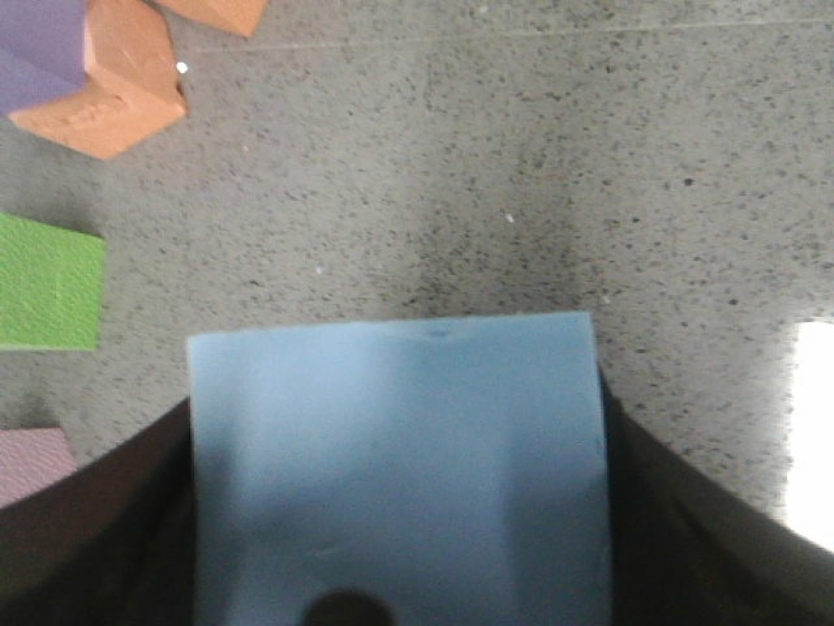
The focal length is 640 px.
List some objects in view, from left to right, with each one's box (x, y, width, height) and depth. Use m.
- green block: [0, 213, 106, 138], 0.317 m
- purple block: [0, 0, 86, 115], 0.266 m
- pink block: [0, 428, 77, 79], 0.315 m
- orange block: [9, 0, 177, 159], 0.309 m

